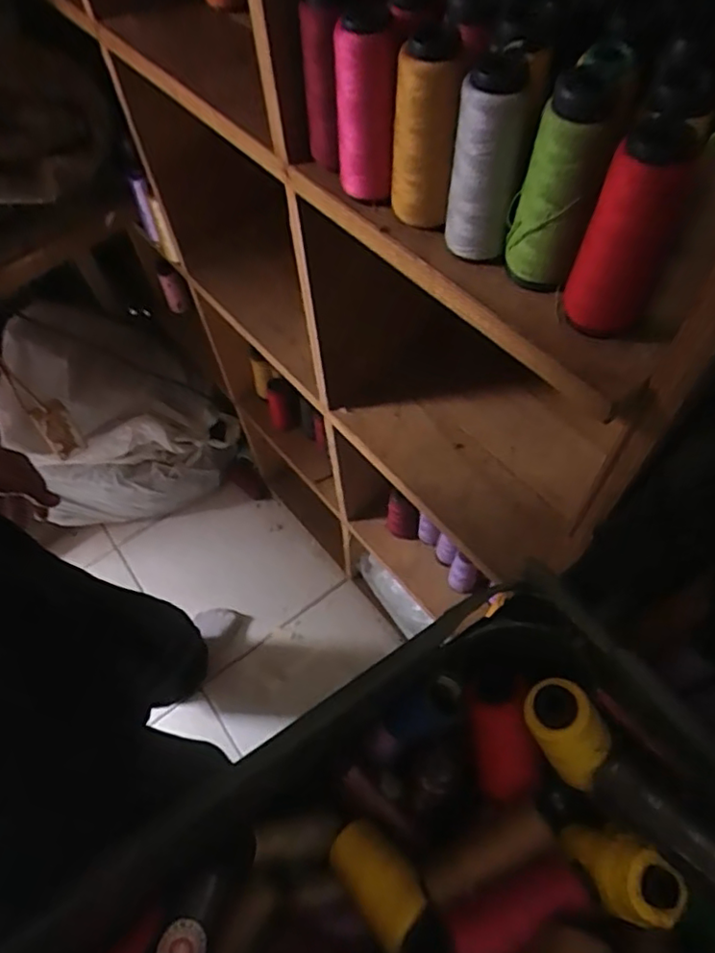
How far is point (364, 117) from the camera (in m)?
0.373
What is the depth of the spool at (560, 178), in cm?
33.9
